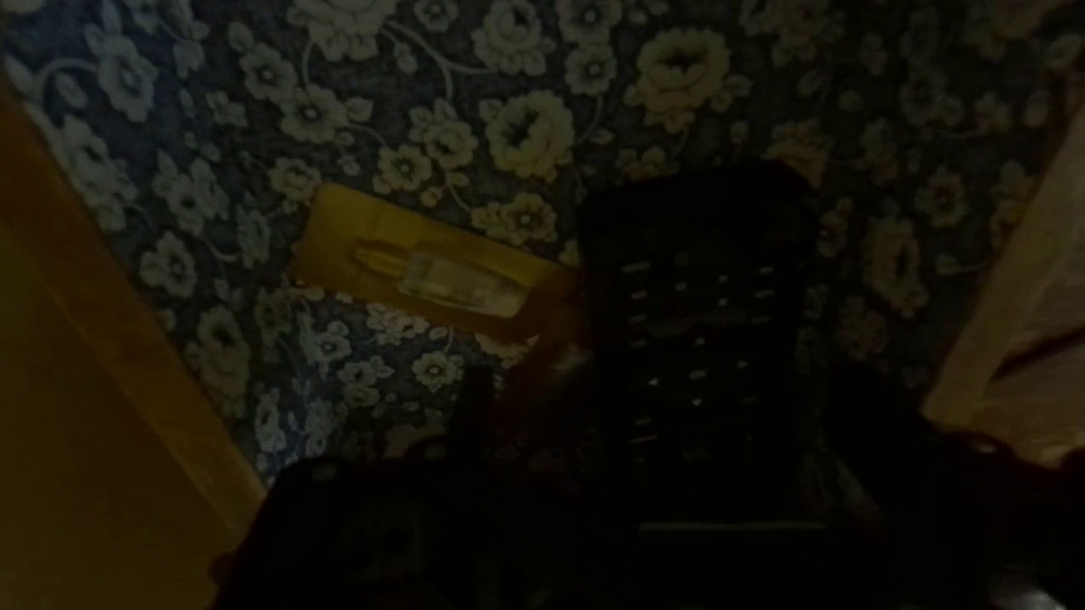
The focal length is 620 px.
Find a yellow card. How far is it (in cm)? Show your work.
Position in the image: (339, 241)
Edge pixels: (306, 228), (554, 311)
Apparent span = √((554 - 306)² + (311 - 228)²) = 262 px
True span ≈ 6.9 cm
Distance from the camera = focal length × true span / apparent span = 620 × 6.9 / 262 = 16.3 cm
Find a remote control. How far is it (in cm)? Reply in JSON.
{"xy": [699, 326], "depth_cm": 15.9}
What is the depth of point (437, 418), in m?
0.202
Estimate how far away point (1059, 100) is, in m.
0.095
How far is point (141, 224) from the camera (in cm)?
10.2
